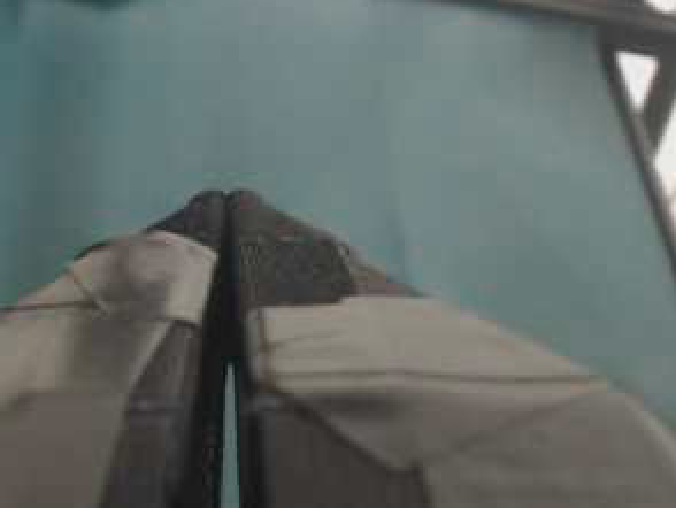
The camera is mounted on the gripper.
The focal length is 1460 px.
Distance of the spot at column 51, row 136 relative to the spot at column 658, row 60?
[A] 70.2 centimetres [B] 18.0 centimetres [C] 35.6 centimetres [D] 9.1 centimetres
[C] 35.6 centimetres
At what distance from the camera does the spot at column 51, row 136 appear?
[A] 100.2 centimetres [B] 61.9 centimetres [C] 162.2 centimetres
[B] 61.9 centimetres
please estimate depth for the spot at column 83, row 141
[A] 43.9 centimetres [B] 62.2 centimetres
[B] 62.2 centimetres
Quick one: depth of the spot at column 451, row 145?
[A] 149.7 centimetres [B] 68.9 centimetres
[B] 68.9 centimetres
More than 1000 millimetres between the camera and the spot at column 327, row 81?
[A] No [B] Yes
[A] No
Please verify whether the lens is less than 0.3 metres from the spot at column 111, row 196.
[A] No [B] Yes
[A] No
